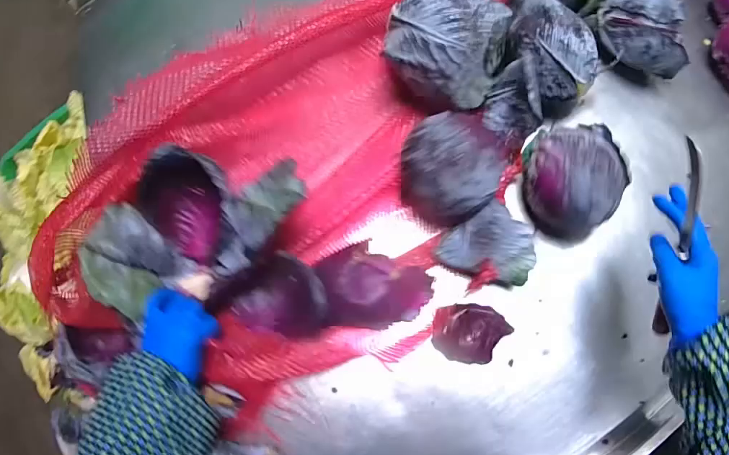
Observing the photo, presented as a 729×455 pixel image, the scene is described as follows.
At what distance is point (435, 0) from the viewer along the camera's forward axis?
1.423 ft

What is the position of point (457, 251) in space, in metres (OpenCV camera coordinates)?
(0.105, 0.028, 0.496)

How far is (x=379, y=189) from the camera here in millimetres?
524

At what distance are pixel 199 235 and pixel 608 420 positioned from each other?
0.56 m

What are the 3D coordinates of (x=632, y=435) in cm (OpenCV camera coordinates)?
(32.6, 28.4, 45.0)

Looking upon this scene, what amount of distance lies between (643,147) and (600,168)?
0.20m

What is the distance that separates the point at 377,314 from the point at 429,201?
13.2cm

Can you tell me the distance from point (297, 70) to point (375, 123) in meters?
0.14

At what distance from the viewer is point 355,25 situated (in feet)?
1.86

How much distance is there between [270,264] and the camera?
1.554 feet

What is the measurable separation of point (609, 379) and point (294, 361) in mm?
378

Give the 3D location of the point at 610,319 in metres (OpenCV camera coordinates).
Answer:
(0.298, 0.122, 0.480)

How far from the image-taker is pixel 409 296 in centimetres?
48.4

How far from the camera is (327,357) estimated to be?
1.536ft

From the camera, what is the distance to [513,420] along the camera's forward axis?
0.47m

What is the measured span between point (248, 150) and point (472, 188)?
0.963ft

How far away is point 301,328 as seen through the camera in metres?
0.48

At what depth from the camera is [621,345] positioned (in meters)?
0.47
